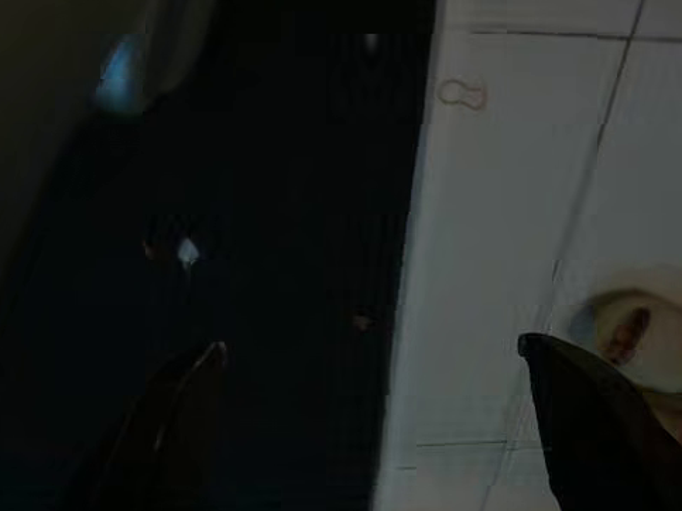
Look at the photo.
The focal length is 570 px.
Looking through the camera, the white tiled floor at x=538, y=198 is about 69.2 cm away.
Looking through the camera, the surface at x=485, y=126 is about 64.3 cm away.
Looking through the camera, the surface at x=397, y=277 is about 71.7 cm away.
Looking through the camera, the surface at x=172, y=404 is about 8.3 cm away.
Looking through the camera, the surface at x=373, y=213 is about 67.2 cm away.
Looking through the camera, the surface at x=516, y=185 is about 68.0 cm away.
